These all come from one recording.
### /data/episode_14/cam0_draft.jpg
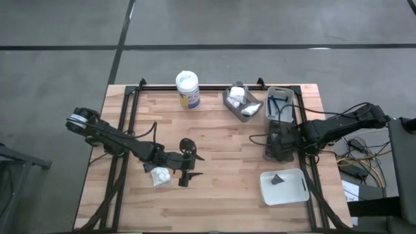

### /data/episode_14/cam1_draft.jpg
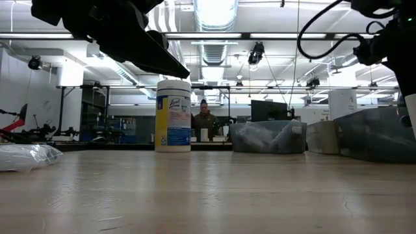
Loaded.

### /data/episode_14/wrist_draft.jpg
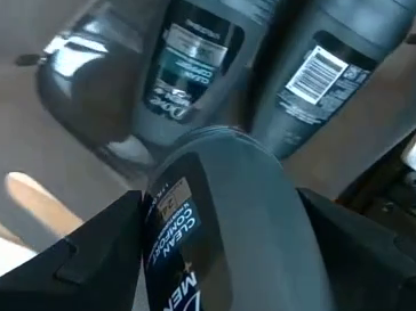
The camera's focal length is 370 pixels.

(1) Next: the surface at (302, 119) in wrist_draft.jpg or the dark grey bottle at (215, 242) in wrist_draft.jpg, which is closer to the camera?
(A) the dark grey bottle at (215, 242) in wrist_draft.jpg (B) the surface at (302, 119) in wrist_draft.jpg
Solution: A
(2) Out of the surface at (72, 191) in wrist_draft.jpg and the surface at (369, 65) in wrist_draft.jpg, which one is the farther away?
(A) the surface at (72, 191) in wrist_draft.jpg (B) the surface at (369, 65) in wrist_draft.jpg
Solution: A
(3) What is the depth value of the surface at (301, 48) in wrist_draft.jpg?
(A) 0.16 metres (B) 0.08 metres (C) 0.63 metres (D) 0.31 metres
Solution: A
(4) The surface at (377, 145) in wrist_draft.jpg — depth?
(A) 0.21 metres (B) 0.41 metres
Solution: A
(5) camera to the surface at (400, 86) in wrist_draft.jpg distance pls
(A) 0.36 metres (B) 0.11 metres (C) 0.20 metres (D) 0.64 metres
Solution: C
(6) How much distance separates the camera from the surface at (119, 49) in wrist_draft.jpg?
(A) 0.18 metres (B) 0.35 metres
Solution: A
